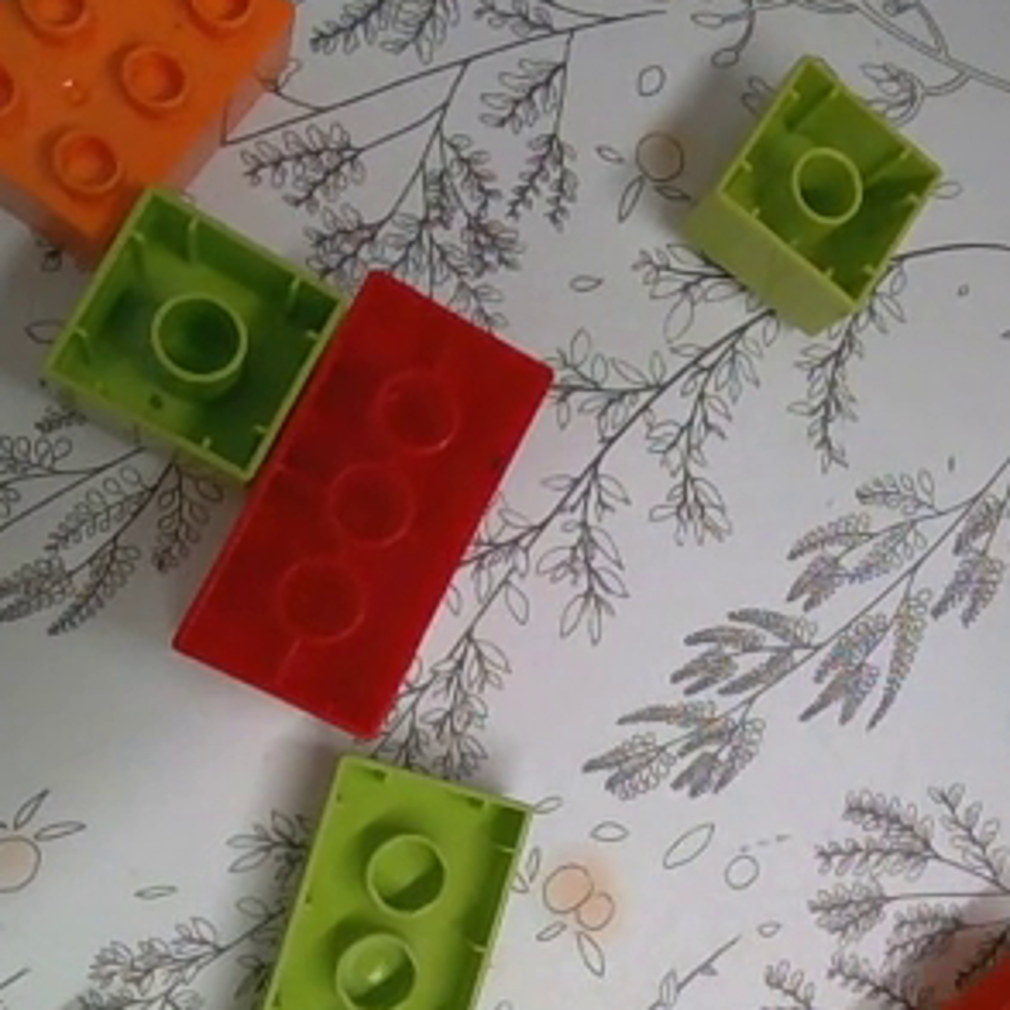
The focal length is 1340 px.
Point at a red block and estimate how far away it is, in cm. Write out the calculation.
Pixel: (328, 585)
Edge pixels: (273, 691), (459, 320)
Apparent size = √((459 − 273)² + (691 − 320)²) = 415 px
True size ≈ 6.3 cm
Depth = focal length × true size / apparent size = 1340 × 6.3 / 415 = 20.3 cm
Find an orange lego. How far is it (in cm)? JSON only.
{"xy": [97, 73], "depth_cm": 19.0}
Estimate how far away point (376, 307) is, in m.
0.200
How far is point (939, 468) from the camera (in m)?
0.258
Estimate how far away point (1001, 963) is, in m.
0.254
